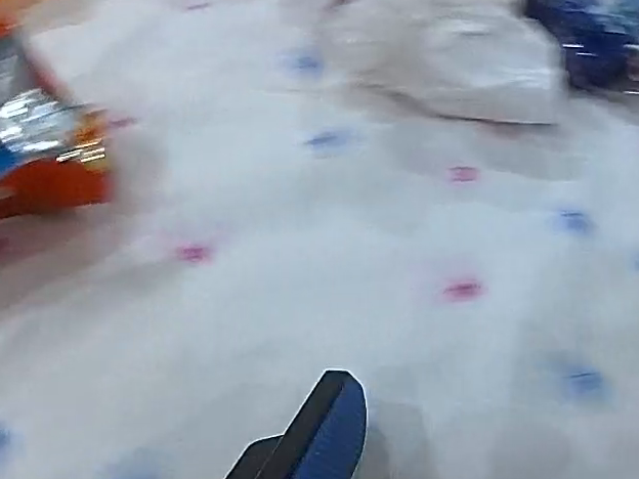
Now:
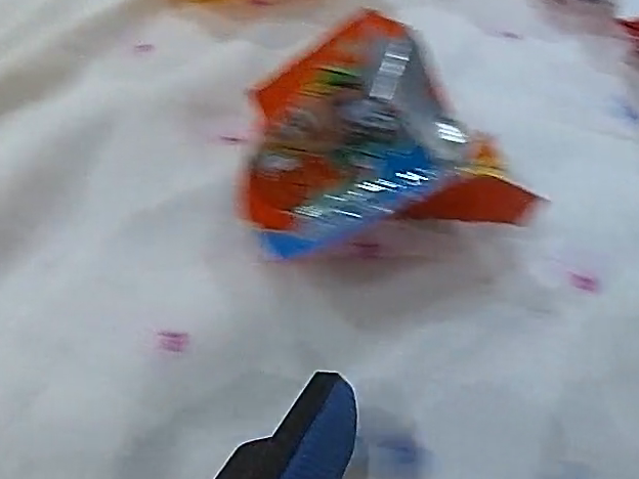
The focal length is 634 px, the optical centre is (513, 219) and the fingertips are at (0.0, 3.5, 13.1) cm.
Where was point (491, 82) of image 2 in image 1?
[161, 58]
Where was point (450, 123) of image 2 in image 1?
[62, 111]
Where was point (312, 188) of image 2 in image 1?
out of view
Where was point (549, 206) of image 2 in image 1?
[174, 177]
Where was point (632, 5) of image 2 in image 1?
out of view
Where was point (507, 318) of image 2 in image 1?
[97, 299]
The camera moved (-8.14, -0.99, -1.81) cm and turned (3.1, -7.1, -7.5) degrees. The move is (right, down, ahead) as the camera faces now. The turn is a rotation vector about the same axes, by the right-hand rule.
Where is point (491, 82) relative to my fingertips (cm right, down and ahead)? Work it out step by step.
Same point in image 1: (161, 58)
Lens distortion: too large to triangulate
Estimated depth: about 22.1 cm
Right of the camera = (x - centre x) * depth / focal length = (491 - 513) * 22.1 / 634 = -0.8 cm
Down from the camera = (y - centre y) * depth / focal length = (82 - 219) * 22.1 / 634 = -4.8 cm
Offset = (right, down, depth) - fingertips = (-0.8, -4.8, 22.1) - (0.0, 3.5, 13.1) = (-0.8, -8.3, 9.0) cm
Would the fingertips close on that exact spot? no
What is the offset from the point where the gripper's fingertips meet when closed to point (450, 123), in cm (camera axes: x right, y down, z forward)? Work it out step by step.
Same point in image 1: (62, 111)
Lens distortion: too large to triangulate
Estimated depth: about 16.4 cm
Right of the camera = (x - centre x) * depth / focal length = (450 - 513) * 16.4 / 634 = -1.6 cm
Down from the camera = (y - centre y) * depth / focal length = (123 - 219) * 16.4 / 634 = -2.5 cm
Offset = (right, down, depth) - fingertips = (-1.6, -2.5, 16.4) - (0.0, 3.5, 13.1) = (-1.6, -6.0, 3.3) cm
Would the fingertips close on that exact spot? no
